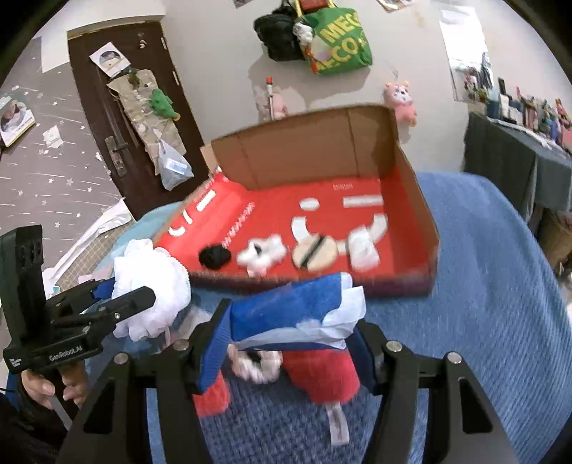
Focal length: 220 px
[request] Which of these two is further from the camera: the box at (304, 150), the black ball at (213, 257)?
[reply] The box
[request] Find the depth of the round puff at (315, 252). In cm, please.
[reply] 24.5 centimetres
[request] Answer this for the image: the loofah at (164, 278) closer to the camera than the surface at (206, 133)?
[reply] Yes
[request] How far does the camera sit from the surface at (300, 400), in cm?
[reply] 14.1 centimetres
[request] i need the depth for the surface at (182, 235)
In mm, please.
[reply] 336 millimetres
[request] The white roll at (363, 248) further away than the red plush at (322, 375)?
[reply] Yes
